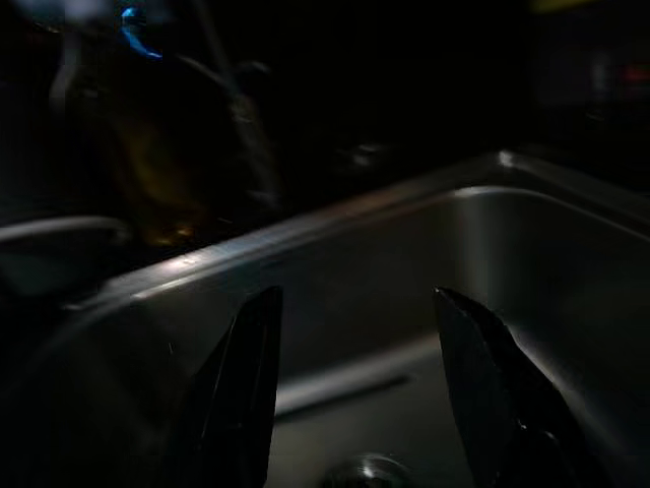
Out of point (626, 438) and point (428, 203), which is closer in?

Point (626, 438)

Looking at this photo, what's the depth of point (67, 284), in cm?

42.6 cm

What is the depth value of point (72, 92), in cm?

37.9 cm

